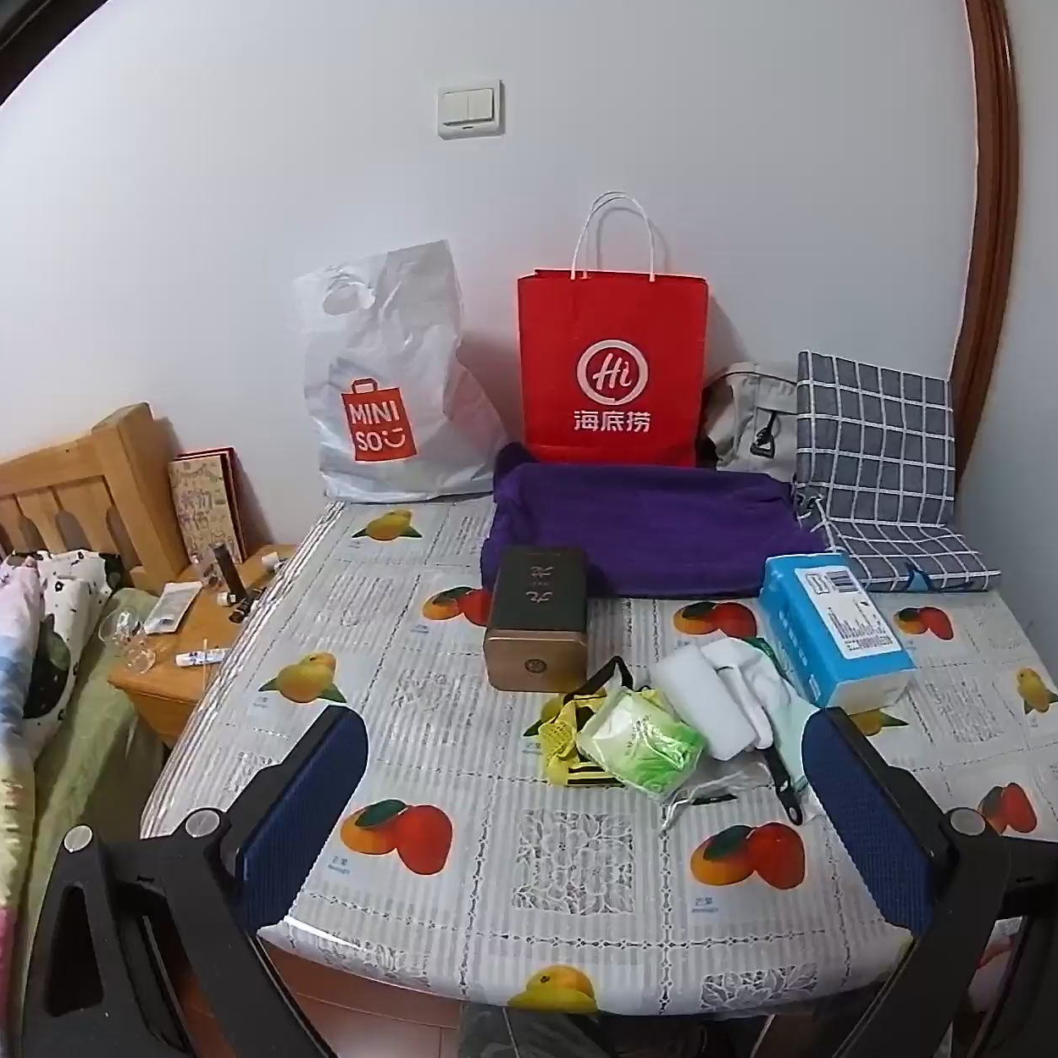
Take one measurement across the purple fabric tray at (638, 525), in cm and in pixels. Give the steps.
Actual size ≈ 34.0 cm
Edges: (493, 515), (810, 553)
Apparent size = sqrt((810 - 493)^2 + (553 - 515)^2) = 319 px
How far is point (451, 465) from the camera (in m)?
0.62
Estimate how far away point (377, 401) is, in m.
0.54
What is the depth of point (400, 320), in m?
0.49
